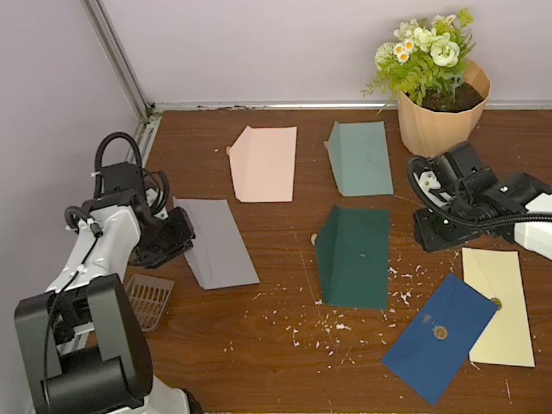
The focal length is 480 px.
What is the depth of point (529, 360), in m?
0.837
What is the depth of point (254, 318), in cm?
89.2
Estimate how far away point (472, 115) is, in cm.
99.5
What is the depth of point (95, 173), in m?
0.737
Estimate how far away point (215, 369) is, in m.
0.843
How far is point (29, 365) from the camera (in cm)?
44.0
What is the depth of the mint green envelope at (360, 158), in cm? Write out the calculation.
Edges: (331, 158), (389, 158)
Physical size ~ 13.8 cm
Apparent size = 389 - 331 = 58 px
Distance from the camera = focal length * physical size / apparent size = 480 * 13.8 / 58 = 114.2 cm
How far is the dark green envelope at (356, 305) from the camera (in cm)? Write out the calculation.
Edges: (322, 301), (389, 309)
Physical size ~ 12.7 cm
Apparent size = sqrt((389 - 322)**2 + (309 - 301)**2) = 67 px
Distance from the camera = focal length * physical size / apparent size = 480 * 12.7 / 67 = 91.0 cm
